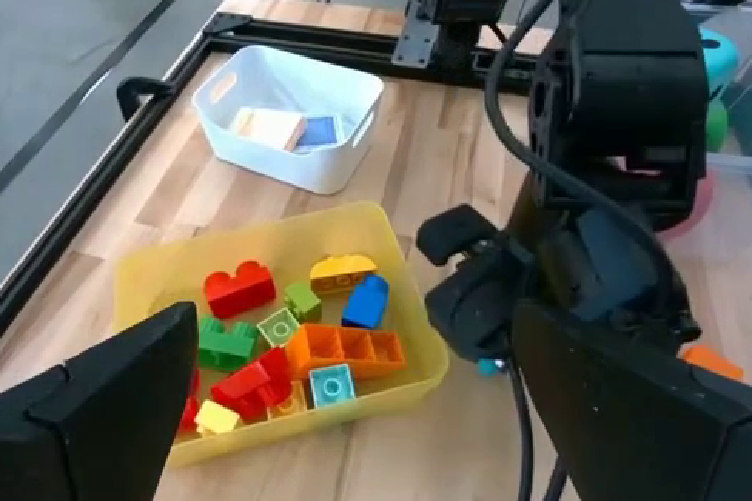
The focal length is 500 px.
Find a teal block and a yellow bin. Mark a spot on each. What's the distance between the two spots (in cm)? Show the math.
Teal block: at (332, 383), depth ≈ 39.7 cm
Yellow bin: at (161, 273), depth ≈ 48.2 cm
Gap in the image plane ≈ 18.1 cm
Depth gap = 48.2 - 39.7 = 8.5 cm
Straight-line distance = √(gap in the image plane² + depth gap²) = √(18.1² + 8.5²) = 20.0 cm
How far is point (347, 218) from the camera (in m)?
0.495
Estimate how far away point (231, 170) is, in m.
0.614
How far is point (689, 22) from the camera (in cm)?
24.0
